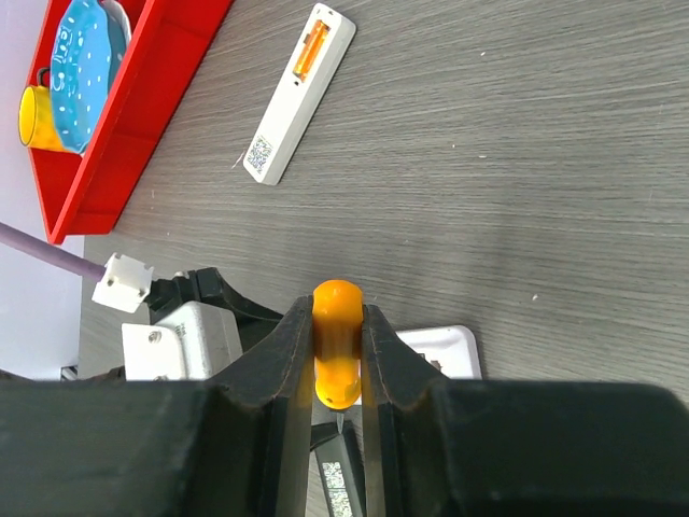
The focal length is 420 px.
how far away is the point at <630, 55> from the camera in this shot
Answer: It's about 21.1 centimeters away.
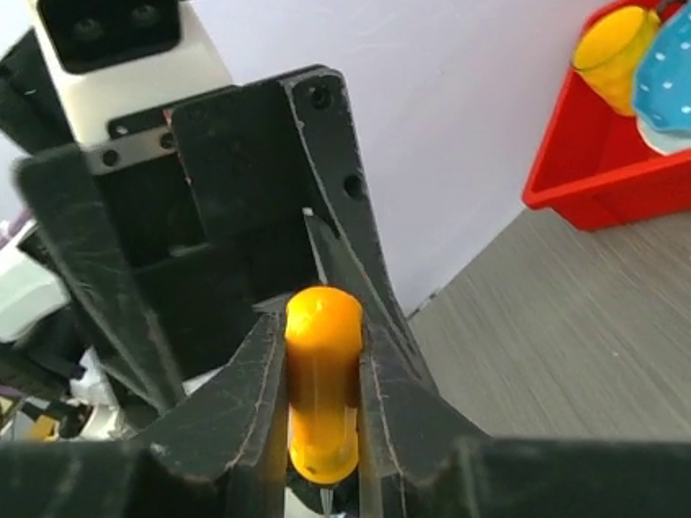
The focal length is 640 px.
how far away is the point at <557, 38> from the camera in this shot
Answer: It's about 75.7 centimeters away.
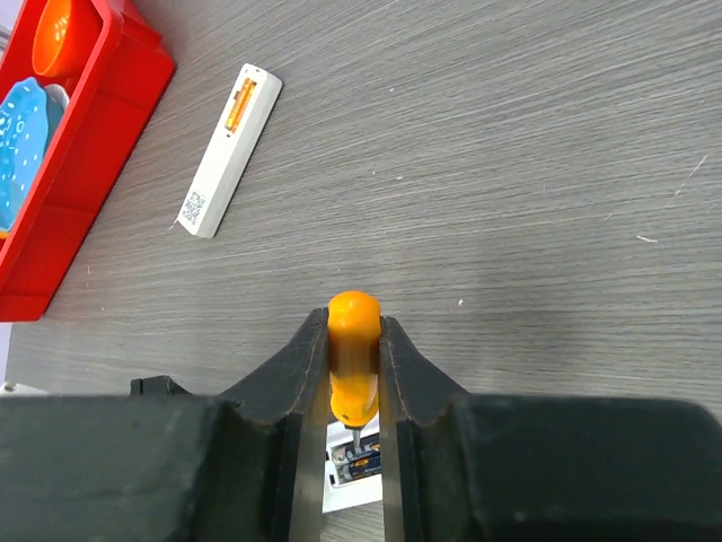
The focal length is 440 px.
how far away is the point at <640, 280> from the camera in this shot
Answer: It's about 20.1 centimeters away.
